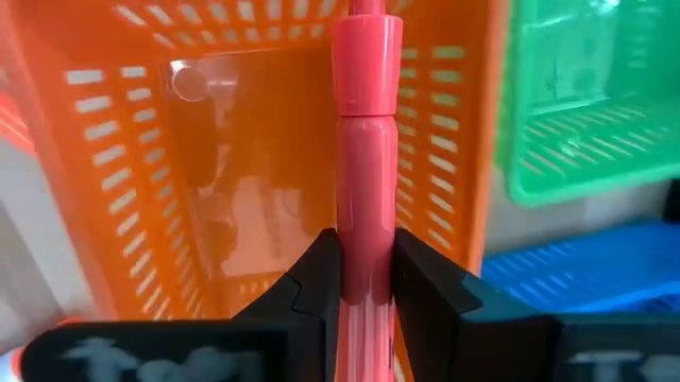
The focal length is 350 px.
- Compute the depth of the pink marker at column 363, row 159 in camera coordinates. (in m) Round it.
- Depth: 0.09 metres.
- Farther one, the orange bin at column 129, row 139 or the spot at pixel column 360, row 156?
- The orange bin at column 129, row 139, by depth.
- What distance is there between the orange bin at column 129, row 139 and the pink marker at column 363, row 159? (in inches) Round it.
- I get 3 inches.
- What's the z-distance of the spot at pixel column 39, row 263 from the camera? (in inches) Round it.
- 5 inches or so.
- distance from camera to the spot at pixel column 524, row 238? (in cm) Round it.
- Its depth is about 18 centimetres.
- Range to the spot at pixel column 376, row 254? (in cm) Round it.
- That's 9 centimetres.
